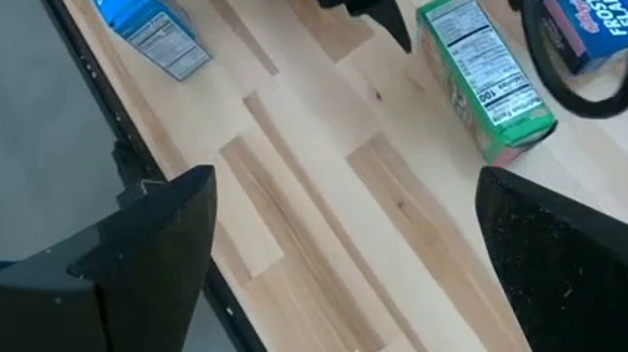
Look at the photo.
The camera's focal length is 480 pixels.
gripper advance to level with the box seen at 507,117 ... 19.7 cm.
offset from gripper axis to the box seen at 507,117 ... 12.3 cm to the right, 6.2 cm down.
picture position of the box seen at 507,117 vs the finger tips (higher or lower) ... Higher.
